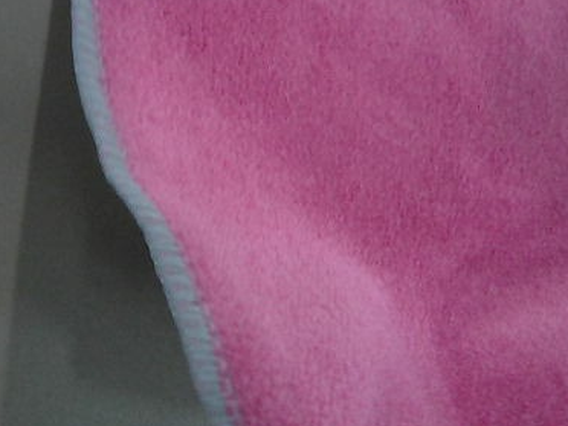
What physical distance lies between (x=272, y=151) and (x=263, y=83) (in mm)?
21

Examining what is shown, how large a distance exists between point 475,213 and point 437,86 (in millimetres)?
45

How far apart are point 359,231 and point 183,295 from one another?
7.6cm

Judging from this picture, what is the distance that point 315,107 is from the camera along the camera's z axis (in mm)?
218

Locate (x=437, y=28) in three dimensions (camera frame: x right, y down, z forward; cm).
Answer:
(5.0, -6.1, 23.1)

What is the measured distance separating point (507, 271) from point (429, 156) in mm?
48

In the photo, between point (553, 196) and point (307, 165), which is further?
point (553, 196)

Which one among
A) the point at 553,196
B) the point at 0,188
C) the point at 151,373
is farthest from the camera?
the point at 553,196

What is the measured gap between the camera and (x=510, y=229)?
0.806 ft

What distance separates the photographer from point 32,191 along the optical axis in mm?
204

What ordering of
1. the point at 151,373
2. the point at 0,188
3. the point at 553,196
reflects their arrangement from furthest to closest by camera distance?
1. the point at 553,196
2. the point at 151,373
3. the point at 0,188

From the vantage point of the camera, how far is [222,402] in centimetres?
15.4

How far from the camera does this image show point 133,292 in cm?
21.7

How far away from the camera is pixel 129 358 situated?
22.0 centimetres

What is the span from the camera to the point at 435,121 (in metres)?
0.234

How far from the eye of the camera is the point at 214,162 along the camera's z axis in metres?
0.205

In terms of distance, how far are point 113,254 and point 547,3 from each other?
169mm

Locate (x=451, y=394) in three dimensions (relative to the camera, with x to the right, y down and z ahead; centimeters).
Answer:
(5.1, 5.5, 22.4)

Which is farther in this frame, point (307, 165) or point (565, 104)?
point (565, 104)

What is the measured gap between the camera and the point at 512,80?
244 mm

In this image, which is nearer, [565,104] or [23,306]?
[23,306]

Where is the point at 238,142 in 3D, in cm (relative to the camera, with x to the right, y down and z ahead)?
(-1.3, -2.1, 20.9)
